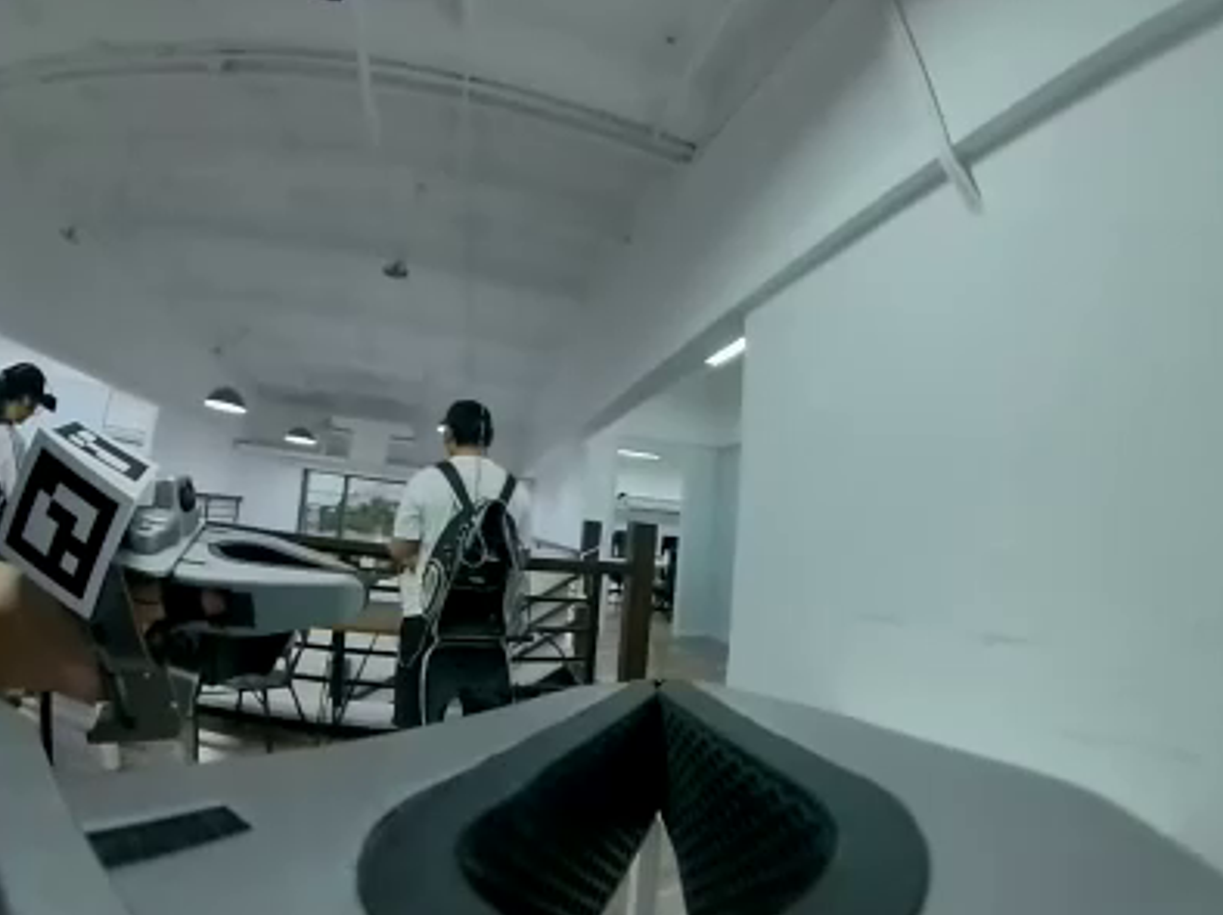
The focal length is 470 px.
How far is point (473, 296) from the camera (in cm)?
474.2
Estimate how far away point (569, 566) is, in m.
2.645
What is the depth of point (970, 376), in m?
0.929
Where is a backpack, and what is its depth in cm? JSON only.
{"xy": [473, 575], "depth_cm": 150.8}
